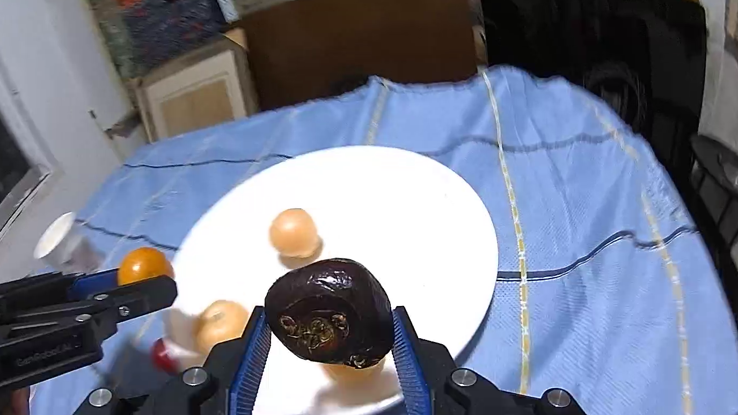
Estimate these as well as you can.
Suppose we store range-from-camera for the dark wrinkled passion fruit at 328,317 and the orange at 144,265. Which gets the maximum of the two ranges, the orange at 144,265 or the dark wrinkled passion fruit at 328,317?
The orange

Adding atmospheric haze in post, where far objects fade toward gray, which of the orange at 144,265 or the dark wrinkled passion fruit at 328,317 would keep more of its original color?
The dark wrinkled passion fruit

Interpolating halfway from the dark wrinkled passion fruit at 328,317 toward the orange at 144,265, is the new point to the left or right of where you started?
Left

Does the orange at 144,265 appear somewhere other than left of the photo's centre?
No

